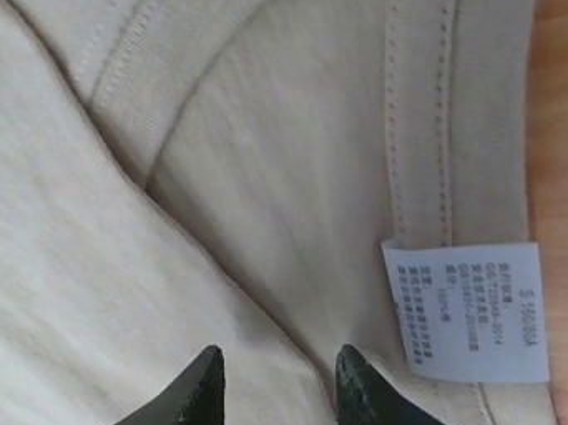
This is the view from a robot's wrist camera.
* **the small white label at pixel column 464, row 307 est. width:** 0.03 meters
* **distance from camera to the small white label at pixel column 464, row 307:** 0.13 meters
